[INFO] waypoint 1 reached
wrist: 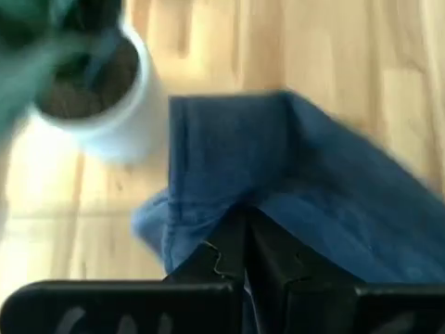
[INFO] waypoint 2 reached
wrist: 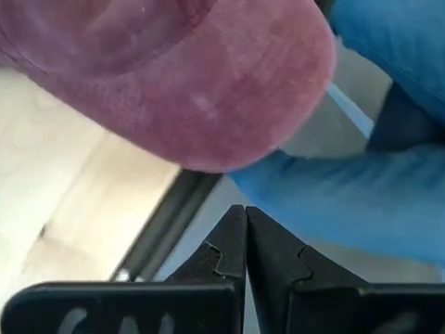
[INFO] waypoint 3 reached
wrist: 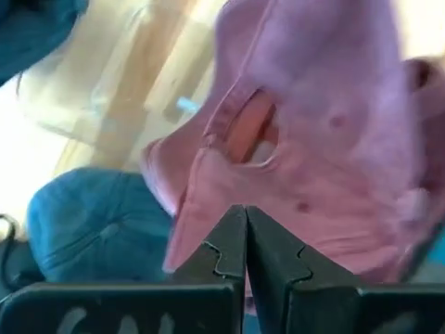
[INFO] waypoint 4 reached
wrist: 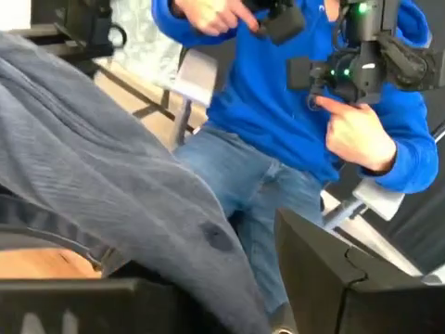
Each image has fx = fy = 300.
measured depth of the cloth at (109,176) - 8.4 cm
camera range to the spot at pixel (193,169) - 69.6 cm
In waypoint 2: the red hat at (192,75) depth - 15.0 cm
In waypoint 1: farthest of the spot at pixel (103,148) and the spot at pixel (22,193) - the spot at pixel (22,193)
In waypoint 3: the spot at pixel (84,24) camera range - 32.8 cm
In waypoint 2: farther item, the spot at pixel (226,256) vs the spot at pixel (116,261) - the spot at pixel (116,261)
